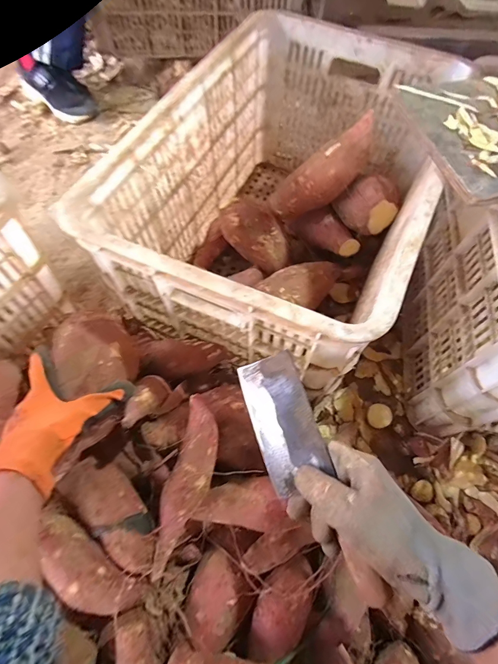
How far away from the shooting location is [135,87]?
0.918 m

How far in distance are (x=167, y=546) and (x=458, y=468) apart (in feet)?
1.369

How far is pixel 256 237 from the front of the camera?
58.1cm

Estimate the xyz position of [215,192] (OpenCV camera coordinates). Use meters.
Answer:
(-0.063, -0.265, 0.649)

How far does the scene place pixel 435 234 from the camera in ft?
1.875

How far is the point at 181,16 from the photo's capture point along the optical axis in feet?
2.676

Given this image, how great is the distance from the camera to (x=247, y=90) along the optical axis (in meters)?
0.611

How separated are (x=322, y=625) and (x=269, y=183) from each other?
2.486 ft

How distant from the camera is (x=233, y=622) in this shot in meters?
0.329

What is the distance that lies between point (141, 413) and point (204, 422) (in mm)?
66

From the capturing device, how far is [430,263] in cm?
56.0

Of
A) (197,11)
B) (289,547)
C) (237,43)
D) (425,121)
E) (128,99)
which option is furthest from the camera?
(128,99)

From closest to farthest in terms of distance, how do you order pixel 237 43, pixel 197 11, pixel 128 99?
pixel 237 43, pixel 197 11, pixel 128 99

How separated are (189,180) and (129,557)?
51.2 centimetres

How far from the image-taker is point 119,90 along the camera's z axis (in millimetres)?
918

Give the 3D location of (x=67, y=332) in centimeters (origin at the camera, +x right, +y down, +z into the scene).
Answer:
(-20.9, 0.0, 39.0)

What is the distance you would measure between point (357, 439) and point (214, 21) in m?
0.996

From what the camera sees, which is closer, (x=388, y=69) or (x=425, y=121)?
(x=425, y=121)

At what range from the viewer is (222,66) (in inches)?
20.14

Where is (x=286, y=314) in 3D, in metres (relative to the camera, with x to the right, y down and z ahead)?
(0.034, -0.016, 0.305)

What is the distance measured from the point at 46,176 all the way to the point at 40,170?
28 millimetres

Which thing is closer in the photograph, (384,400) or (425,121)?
(425,121)

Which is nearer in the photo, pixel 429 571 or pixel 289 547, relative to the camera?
pixel 429 571
